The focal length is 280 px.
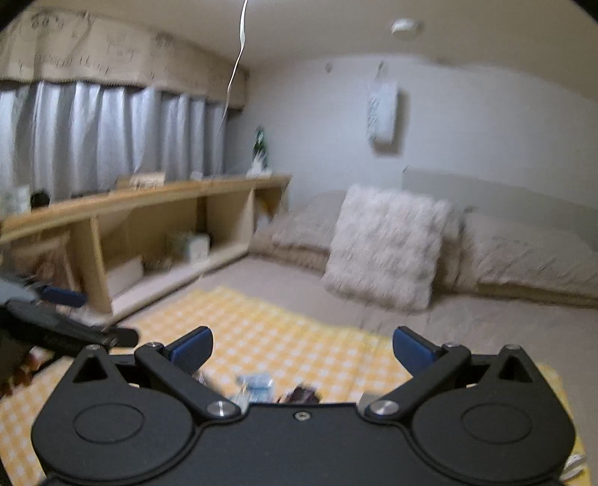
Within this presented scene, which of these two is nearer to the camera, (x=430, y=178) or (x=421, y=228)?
(x=421, y=228)

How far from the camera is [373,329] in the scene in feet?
2.249

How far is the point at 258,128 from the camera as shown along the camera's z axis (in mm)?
1320

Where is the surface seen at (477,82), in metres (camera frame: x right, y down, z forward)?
(0.785, -0.809, 0.897)

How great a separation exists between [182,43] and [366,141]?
3.126 ft

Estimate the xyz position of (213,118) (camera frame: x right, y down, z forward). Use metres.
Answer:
(-0.455, -0.692, 1.196)

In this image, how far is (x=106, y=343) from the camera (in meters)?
0.168

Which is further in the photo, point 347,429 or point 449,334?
point 449,334

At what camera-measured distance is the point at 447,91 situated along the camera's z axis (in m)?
0.973

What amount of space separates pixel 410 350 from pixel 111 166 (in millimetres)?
1035

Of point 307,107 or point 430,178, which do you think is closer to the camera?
point 430,178

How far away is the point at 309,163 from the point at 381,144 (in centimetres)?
36.8

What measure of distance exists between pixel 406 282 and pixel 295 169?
86.6cm

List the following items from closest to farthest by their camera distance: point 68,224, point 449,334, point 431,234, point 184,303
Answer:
point 68,224, point 449,334, point 184,303, point 431,234

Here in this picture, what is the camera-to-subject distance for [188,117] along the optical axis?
1.036 m

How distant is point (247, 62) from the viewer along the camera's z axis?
3.930 ft

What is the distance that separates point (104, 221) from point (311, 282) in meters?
0.692

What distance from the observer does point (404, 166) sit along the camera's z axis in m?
1.167

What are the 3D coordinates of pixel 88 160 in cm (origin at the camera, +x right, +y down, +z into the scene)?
(-71.5, -32.7, 66.8)

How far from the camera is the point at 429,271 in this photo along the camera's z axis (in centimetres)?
77.0

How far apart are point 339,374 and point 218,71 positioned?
4.492 ft

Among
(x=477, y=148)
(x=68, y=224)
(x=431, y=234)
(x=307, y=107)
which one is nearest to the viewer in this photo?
(x=68, y=224)

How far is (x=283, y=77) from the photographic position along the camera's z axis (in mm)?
1227
